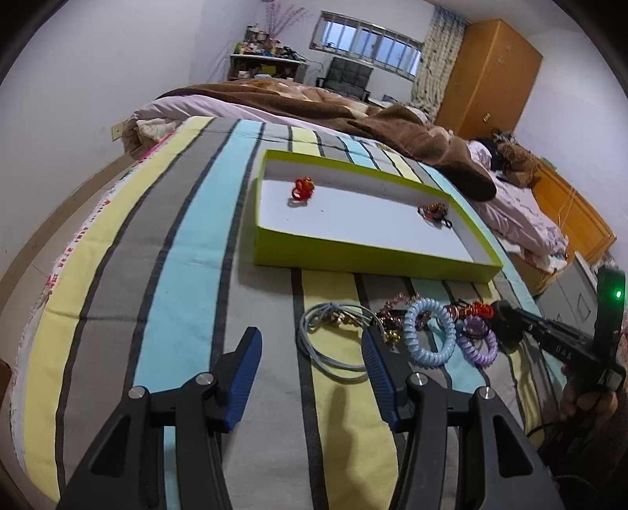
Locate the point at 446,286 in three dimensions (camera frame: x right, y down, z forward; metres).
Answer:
(0.139, 0.016, 0.219)

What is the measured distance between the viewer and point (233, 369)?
8.0 centimetres

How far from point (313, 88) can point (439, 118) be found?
5.396 feet

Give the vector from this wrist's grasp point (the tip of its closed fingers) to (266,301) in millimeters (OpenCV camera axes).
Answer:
(-29, -14, 28)

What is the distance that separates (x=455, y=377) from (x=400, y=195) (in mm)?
247

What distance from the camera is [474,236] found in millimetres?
270

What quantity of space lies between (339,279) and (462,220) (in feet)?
0.771

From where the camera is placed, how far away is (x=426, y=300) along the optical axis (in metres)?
0.169

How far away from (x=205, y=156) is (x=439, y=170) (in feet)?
2.014

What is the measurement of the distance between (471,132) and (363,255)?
7.367ft

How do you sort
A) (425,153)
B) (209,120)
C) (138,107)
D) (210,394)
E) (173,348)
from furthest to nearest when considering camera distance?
(138,107) → (425,153) → (209,120) → (173,348) → (210,394)

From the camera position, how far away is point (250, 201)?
22.5 cm

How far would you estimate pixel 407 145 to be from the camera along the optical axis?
663mm

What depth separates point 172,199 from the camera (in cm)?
20.0

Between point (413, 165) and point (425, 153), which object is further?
point (425, 153)

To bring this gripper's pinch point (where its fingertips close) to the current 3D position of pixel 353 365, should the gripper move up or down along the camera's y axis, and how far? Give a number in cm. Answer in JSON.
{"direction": "down", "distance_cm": 2.5}

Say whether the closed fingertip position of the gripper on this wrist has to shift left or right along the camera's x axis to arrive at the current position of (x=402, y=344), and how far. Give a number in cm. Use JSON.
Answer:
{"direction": "right", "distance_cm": 6.6}

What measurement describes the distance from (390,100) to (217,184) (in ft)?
9.037

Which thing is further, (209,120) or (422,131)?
(422,131)

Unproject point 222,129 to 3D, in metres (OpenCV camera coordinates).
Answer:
(-0.151, -0.242, 0.343)

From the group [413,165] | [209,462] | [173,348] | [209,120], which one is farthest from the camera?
[413,165]

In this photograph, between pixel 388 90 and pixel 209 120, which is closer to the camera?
pixel 209 120

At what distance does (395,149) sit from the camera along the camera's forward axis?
0.626m

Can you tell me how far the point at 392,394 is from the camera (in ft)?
0.227

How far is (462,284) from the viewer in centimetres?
22.8

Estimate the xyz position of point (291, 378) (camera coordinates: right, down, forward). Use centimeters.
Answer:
(-1.1, 6.1, 12.7)

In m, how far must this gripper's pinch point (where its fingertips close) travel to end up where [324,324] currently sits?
0.030
